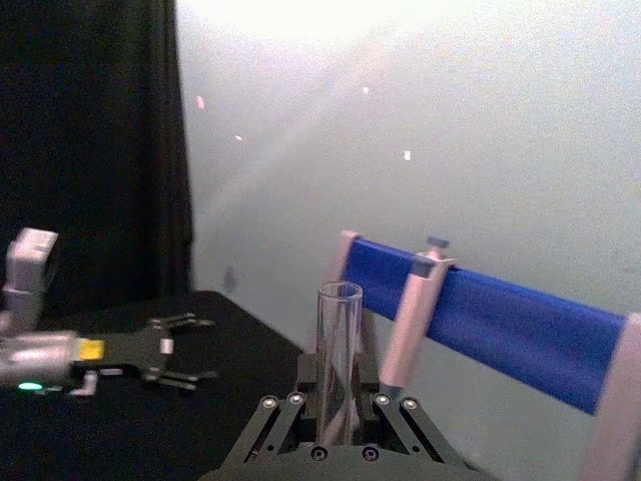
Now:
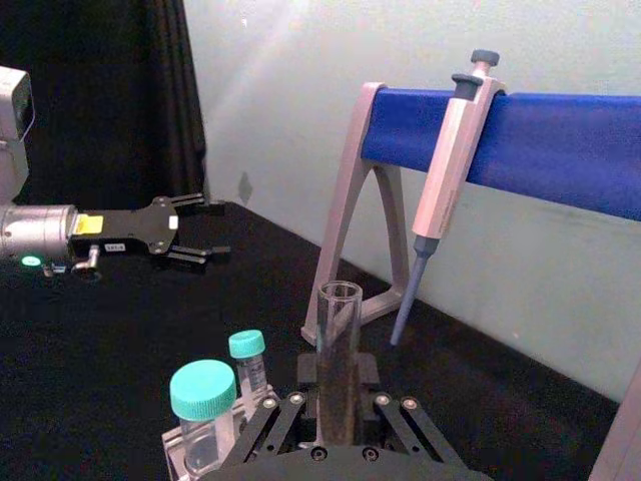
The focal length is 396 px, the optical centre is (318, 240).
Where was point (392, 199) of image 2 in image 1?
[366, 325]
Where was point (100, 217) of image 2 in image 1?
[100, 343]
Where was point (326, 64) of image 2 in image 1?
[310, 189]
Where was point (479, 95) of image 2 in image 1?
[433, 274]
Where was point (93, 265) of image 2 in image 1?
[92, 392]
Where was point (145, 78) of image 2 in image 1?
[142, 175]
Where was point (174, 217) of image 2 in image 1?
[167, 341]
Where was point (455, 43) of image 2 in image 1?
[419, 196]
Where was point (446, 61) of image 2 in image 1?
[412, 208]
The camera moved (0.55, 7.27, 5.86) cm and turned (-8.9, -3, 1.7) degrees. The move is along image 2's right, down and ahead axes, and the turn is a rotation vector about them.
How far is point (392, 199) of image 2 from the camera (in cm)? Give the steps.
Match in image 1: (366, 325)
Lens distortion: small
Corrected for the turn = (366, 325) rotated by (8.9, 3, -1.7) degrees = (388, 261)
Parallax in y = 261 - 199 = 62 px
Pixels from centre = 261 - 240 = 21 px
Depth = (focal length * move down - pixels from centre * move ahead) / parallax = (396 * 7.27 - 21 * 5.86) / 62 = (2878.92 - 123.06) / 62 = 2755.86 / 62 = 44.4 cm
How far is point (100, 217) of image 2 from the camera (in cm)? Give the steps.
Match in image 1: (100, 343)
Lens distortion: small
Corrected for the turn = (100, 343) rotated by (8.9, 3, -1.7) degrees = (134, 283)
Parallax in y = 283 - 217 = 66 px
Pixels from centre = 283 - 240 = 43 px
Depth = (focal length * move down - pixels from centre * move ahead) / parallax = (396 * 7.27 - 43 * 5.86) / 66 = (2878.92 - 251.98) / 66 = 2626.94 / 66 = 39.8 cm
